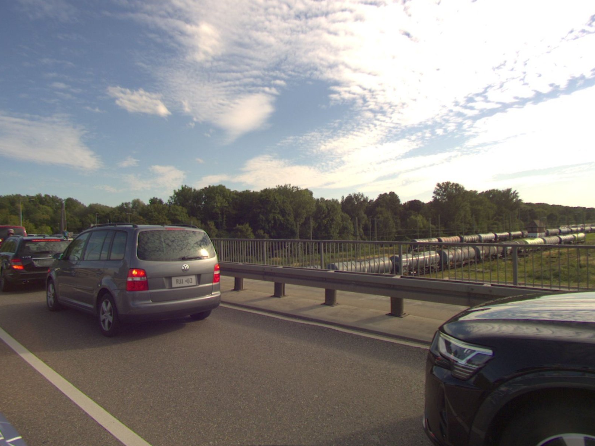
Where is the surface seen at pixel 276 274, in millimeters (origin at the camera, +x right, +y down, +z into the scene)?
(-445, 1023, 7515)

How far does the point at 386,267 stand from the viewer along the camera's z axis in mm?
9278

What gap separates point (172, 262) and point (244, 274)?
2866mm

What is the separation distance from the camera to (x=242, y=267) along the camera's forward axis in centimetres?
808

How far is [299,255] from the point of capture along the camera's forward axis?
1101 cm

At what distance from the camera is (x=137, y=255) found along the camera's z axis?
5019 millimetres

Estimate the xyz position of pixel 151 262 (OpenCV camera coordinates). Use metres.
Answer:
(-2.02, 0.53, 5.03)

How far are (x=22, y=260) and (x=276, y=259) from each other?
6716 millimetres

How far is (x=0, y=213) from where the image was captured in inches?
3005

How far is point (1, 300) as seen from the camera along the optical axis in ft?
26.4

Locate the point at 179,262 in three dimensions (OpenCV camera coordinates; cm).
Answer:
(-169, 55, 522)

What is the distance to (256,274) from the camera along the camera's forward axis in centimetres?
781

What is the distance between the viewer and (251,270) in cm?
799

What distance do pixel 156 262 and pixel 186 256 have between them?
0.50 meters

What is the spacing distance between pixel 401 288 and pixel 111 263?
5521 cm

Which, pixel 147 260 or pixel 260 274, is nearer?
pixel 147 260

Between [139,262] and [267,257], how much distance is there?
7.00 m

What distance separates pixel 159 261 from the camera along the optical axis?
5.17 metres

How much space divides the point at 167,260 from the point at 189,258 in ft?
0.99
